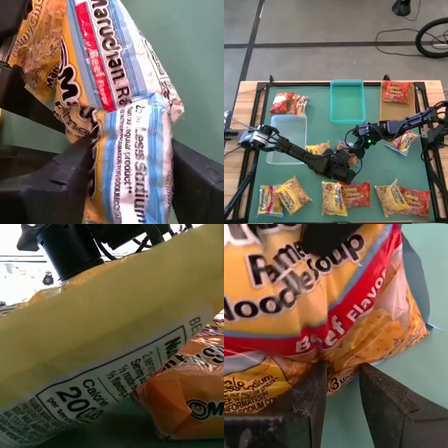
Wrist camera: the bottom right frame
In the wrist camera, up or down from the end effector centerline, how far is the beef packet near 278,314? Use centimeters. up by 3.7
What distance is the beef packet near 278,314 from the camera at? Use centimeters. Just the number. 7.3
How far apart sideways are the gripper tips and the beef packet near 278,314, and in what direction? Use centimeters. left by 2.6
